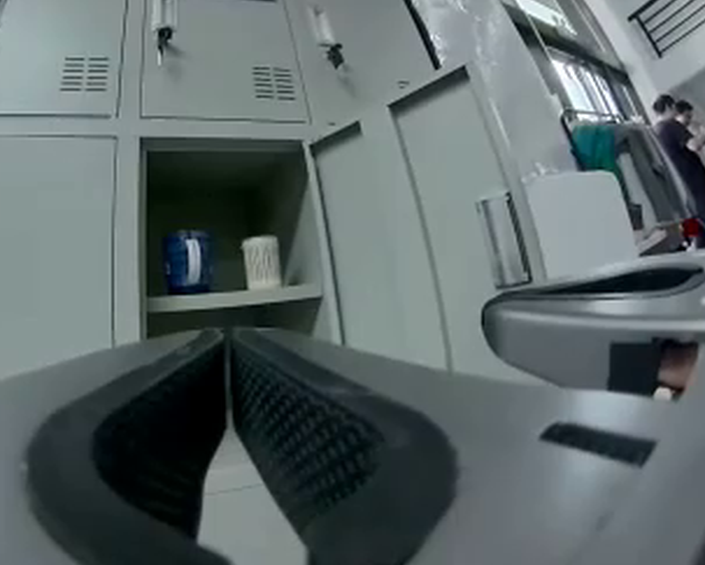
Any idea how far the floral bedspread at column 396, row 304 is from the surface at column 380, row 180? Floral bedspread not visible
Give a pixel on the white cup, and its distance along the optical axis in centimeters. column 264, row 259, 51.2 cm
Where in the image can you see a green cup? Green cup not found
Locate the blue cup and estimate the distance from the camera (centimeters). column 189, row 263, 45.5 cm
